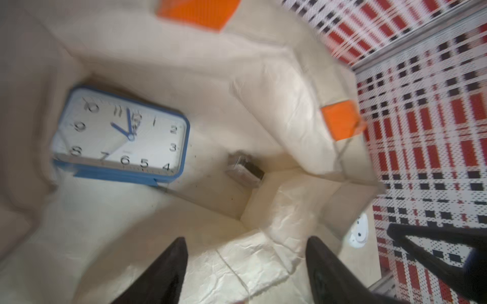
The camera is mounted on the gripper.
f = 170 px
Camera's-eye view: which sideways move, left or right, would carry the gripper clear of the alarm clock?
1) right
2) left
1
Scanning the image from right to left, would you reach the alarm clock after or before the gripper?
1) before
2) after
2
